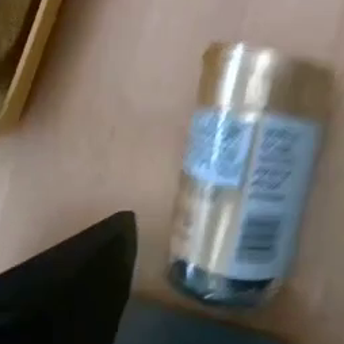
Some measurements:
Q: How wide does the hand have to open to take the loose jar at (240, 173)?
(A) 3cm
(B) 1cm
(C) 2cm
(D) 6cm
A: D
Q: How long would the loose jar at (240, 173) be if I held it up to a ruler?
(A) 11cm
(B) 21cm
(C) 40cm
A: A
